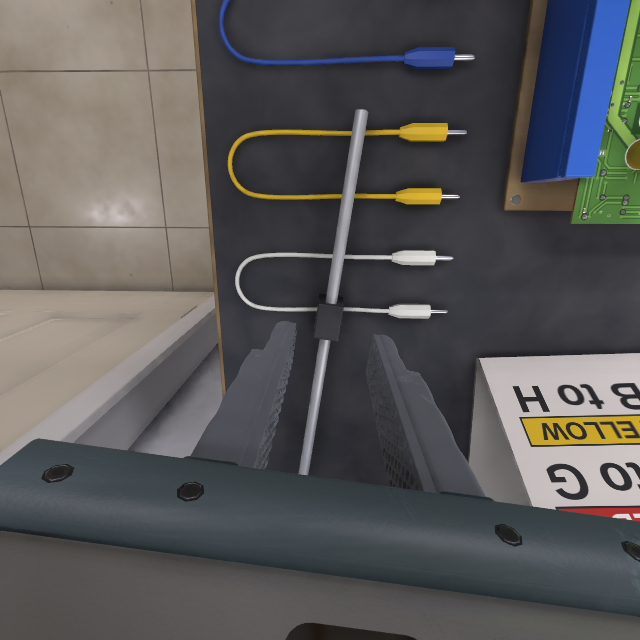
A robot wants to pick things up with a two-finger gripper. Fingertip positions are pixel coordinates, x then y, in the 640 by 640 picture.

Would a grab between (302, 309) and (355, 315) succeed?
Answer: Yes

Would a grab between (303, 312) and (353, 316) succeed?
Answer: Yes

